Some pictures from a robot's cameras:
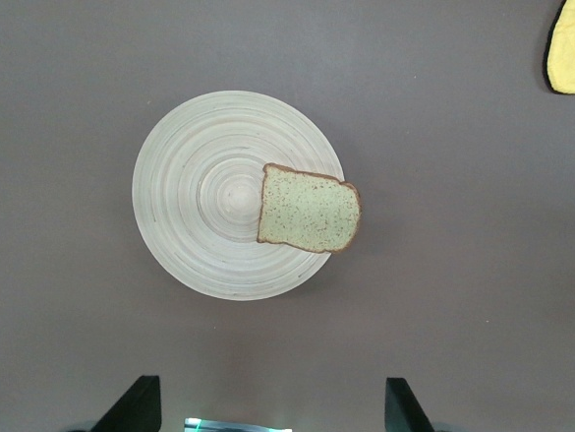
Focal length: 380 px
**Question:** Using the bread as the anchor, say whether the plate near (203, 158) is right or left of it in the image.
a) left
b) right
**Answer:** a

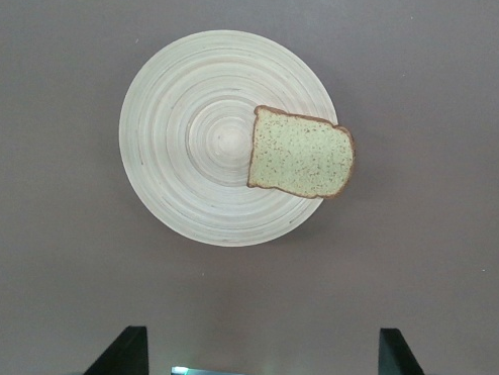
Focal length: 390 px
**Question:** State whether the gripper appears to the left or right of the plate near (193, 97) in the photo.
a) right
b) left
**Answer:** a

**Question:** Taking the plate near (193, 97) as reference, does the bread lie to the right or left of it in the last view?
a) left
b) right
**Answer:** b

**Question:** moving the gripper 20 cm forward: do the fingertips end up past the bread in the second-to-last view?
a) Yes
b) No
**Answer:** b

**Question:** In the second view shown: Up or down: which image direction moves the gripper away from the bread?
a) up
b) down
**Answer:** b

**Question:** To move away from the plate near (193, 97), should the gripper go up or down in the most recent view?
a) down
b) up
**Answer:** a

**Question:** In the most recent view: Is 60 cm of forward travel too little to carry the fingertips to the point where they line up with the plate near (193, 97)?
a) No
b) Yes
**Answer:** a

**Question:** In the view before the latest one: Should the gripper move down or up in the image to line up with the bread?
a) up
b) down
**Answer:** a

